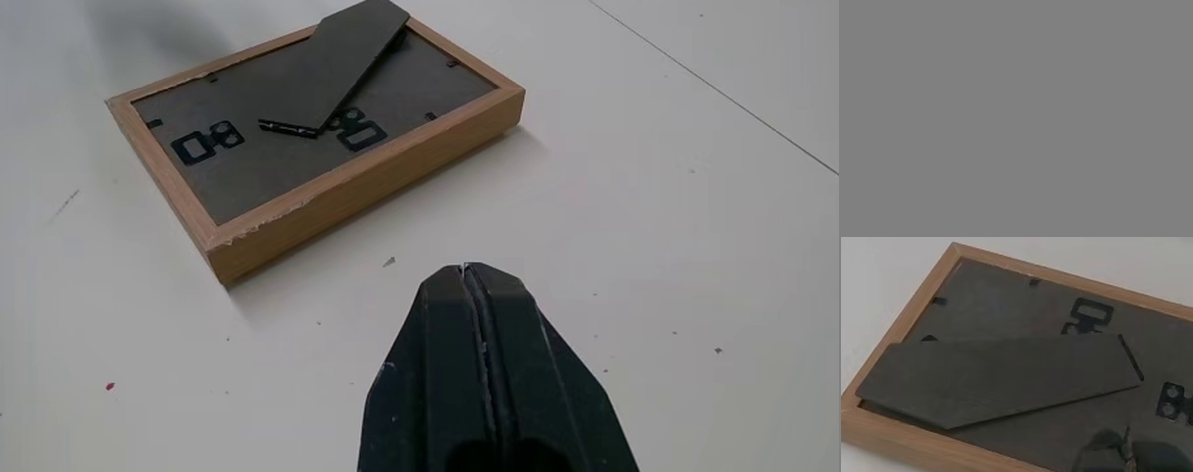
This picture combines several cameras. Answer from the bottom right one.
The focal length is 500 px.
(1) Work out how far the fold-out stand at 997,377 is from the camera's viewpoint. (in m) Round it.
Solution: 0.17
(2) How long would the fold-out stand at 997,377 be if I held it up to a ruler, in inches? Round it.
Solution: 4
